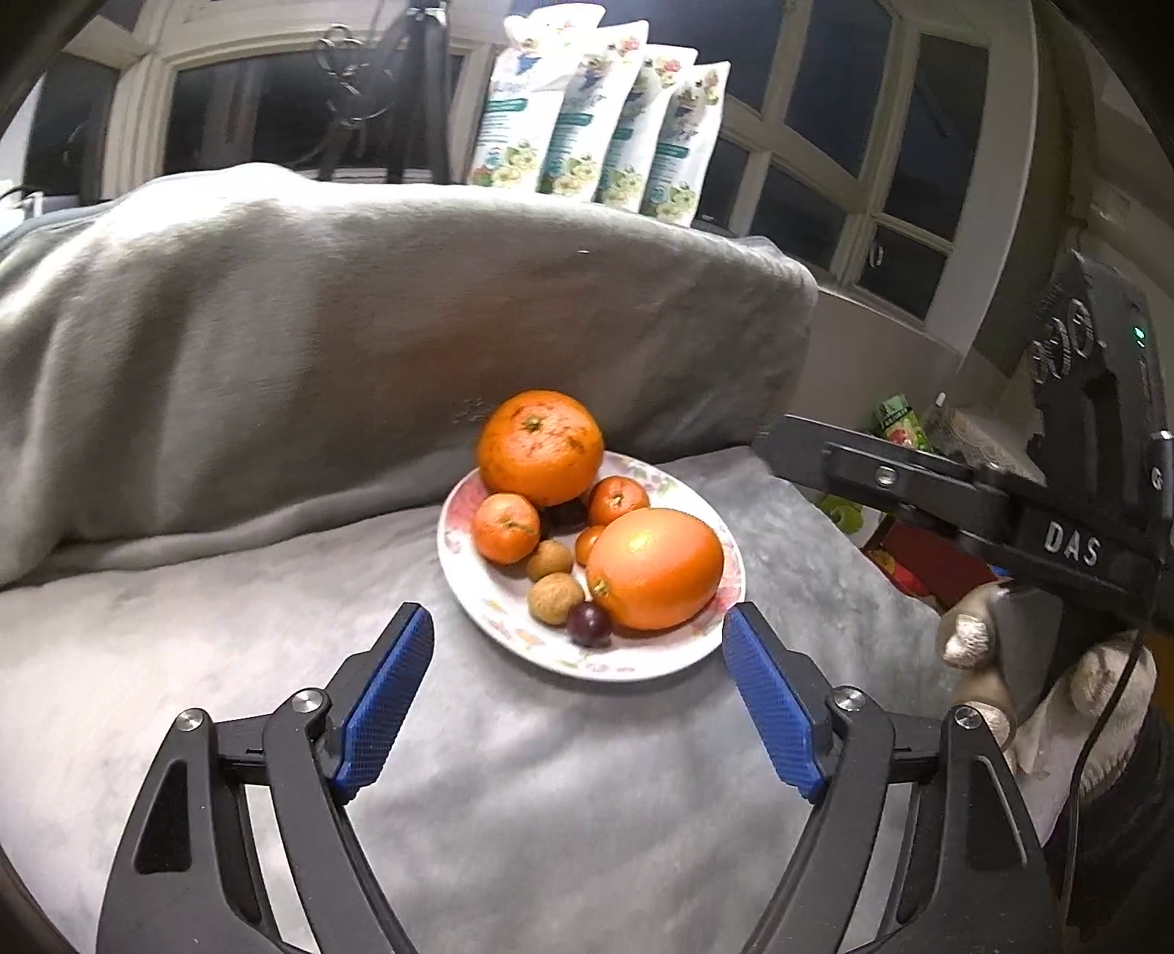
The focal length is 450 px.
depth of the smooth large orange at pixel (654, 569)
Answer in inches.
Roughly 8.2 in from the viewpoint.

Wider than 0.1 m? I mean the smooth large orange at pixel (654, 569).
no

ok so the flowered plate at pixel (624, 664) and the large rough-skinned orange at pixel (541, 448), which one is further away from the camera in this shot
The large rough-skinned orange, I'd say.

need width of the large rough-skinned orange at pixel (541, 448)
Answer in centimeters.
Roughly 7.1 cm.

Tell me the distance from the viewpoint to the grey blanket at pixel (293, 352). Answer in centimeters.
About 17.9 cm from the camera.

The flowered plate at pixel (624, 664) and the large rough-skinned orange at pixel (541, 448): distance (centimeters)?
About 12.0 cm.

